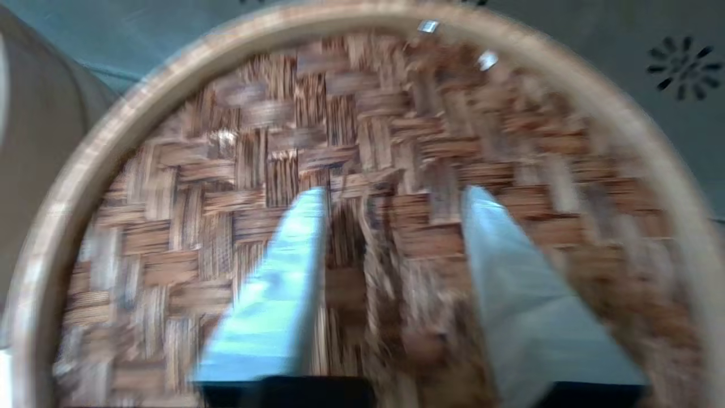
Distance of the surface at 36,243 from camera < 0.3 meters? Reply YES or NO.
YES
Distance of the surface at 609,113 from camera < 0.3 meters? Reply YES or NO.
YES
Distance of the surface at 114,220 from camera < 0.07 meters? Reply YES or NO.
NO
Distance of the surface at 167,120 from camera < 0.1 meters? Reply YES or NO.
NO
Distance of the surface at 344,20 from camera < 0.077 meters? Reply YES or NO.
NO
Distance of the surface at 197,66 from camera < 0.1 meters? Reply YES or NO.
NO
